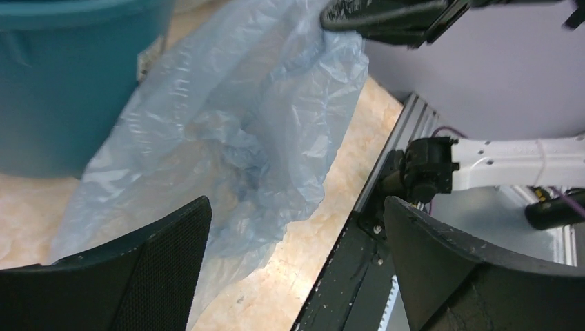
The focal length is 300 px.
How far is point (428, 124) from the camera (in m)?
0.713
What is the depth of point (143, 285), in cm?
8.5
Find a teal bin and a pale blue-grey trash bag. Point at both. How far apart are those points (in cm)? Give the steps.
Teal bin: at (82, 46), depth ~ 16.6 cm
Pale blue-grey trash bag: at (228, 132), depth ~ 29.6 cm
Difference in the image plane ~ 6.4 cm
Depth difference = 29.6 - 16.6 = 13.0 cm
Straight-line distance = sqrt(difference in the image plane**2 + depth difference**2) = sqrt(6.4**2 + 13.0**2) = 14.5 cm
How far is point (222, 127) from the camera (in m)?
0.288
